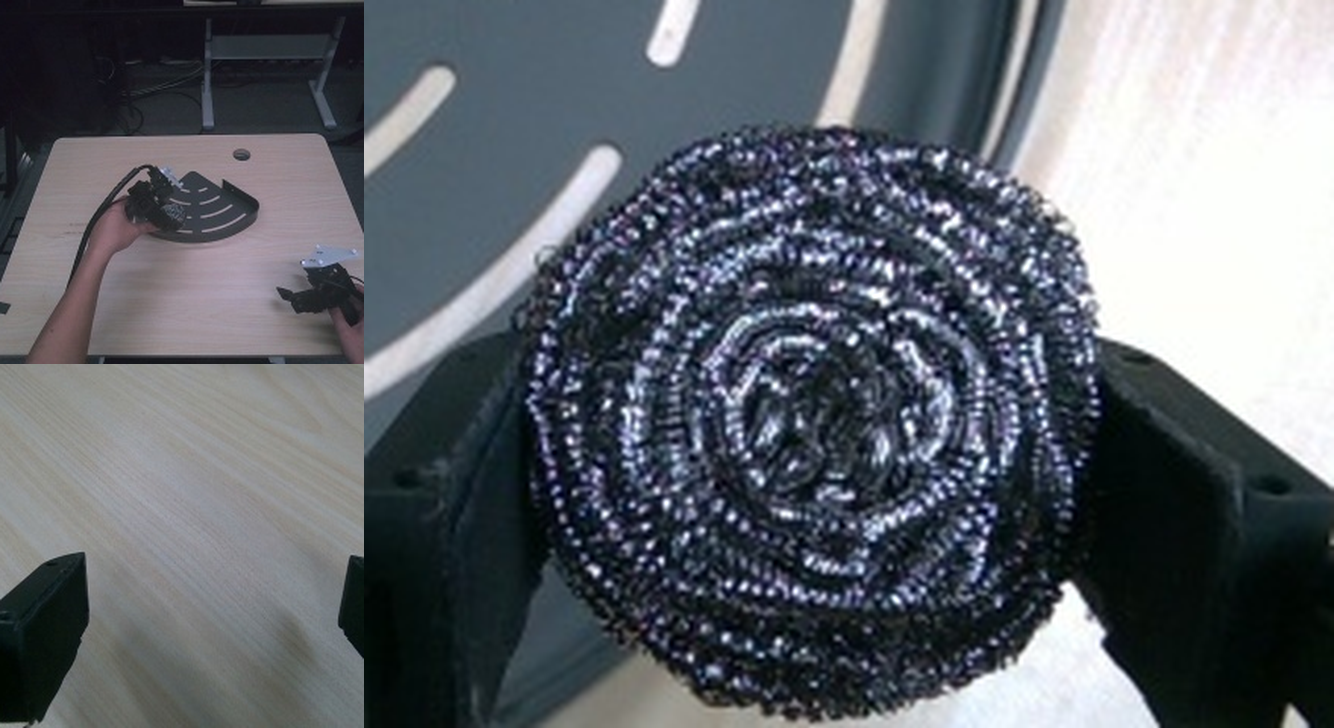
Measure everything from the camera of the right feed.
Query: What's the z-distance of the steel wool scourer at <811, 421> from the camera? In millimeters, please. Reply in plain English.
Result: From where the picture was taken, the steel wool scourer at <811, 421> is about 71 mm away.
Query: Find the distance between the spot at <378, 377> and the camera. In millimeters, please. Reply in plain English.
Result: The camera sees the spot at <378, 377> at a depth of 173 mm.
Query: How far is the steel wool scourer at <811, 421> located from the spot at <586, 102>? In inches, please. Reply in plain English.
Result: The steel wool scourer at <811, 421> and the spot at <586, 102> are 5.7 in apart.
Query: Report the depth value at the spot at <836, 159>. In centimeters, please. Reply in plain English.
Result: In camera coordinates, the spot at <836, 159> has a depth of 7.4 cm.
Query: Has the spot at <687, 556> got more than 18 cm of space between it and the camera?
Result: no
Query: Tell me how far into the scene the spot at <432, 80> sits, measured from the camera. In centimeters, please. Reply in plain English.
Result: The spot at <432, 80> lies at roughly 18.4 cm from the camera.
